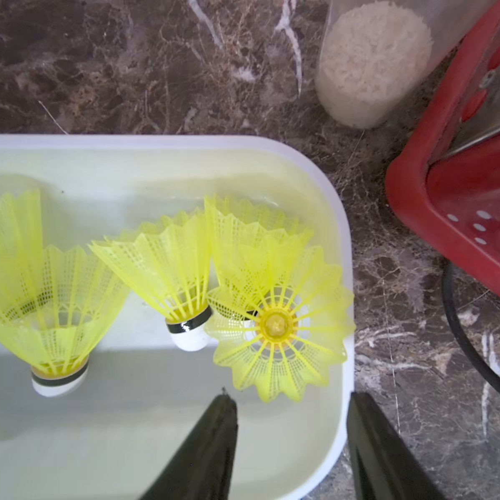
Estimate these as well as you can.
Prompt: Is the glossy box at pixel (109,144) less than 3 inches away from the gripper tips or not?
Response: nope

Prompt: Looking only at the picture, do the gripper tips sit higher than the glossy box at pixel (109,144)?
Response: nope

